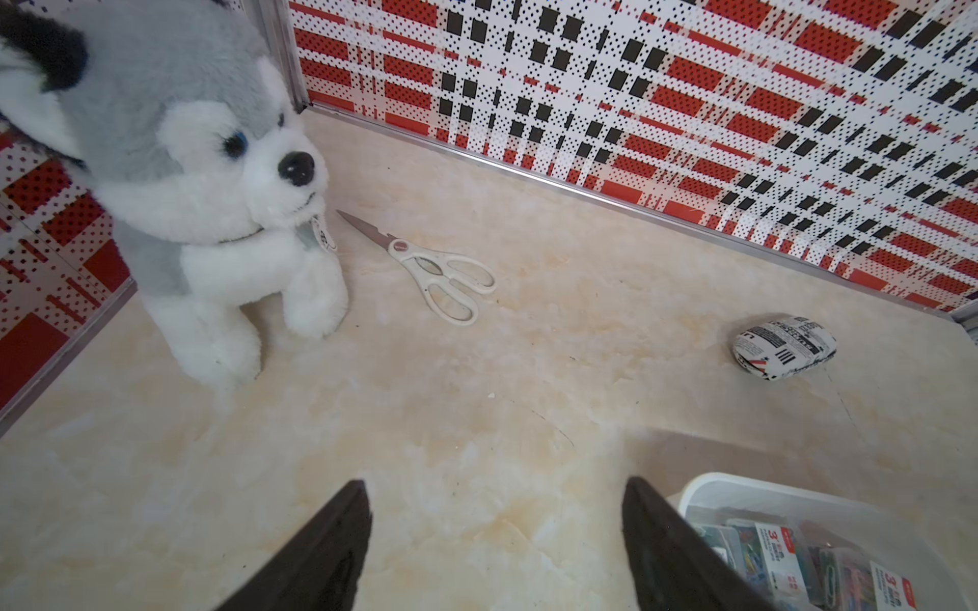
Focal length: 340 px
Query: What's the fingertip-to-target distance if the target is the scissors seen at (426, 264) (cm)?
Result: 31.0 cm
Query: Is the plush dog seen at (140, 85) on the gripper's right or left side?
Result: left
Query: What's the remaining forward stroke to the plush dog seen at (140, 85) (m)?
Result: 0.100 m
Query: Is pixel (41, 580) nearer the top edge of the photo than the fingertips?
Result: no
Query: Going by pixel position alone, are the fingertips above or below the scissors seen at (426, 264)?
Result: below
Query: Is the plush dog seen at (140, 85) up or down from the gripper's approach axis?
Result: up
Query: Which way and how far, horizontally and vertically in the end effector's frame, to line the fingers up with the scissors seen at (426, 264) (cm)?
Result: left: 7.6 cm, down: 4.9 cm
